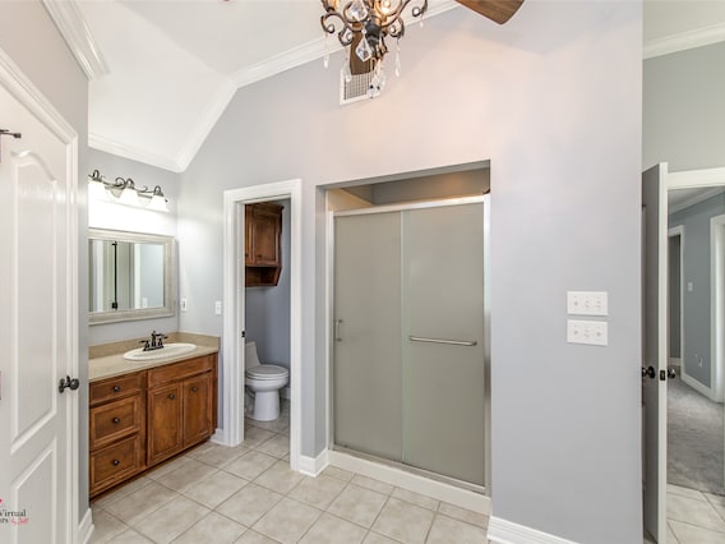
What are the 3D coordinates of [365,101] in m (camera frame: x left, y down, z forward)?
(-0.02, -1.16, 2.21)

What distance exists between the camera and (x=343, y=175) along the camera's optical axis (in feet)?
7.51

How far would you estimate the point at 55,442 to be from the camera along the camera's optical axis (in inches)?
57.2

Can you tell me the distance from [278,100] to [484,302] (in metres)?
2.17

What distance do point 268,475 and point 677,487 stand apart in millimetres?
2827

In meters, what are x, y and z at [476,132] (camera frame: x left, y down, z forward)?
(-0.66, -0.81, 1.89)

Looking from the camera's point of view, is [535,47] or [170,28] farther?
[170,28]

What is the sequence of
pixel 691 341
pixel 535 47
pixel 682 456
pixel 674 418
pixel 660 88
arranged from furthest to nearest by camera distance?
pixel 691 341 → pixel 674 418 → pixel 682 456 → pixel 660 88 → pixel 535 47

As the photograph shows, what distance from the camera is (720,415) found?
133 inches

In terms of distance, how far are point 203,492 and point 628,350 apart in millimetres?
2672

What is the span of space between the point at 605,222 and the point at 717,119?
130cm

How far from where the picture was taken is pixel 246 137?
271 cm

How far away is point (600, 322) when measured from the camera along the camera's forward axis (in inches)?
64.1

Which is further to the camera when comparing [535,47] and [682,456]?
[682,456]

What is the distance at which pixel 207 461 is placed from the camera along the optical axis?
2559 mm

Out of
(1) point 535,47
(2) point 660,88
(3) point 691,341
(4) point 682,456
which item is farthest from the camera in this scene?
(3) point 691,341

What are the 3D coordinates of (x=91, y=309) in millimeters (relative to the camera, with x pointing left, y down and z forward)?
(2107, 292, 2502)

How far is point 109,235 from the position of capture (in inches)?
104

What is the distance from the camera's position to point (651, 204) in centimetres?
169

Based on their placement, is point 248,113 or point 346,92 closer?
point 346,92

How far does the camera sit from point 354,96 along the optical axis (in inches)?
88.2

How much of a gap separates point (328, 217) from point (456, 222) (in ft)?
3.20

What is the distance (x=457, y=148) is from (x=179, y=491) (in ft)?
9.41
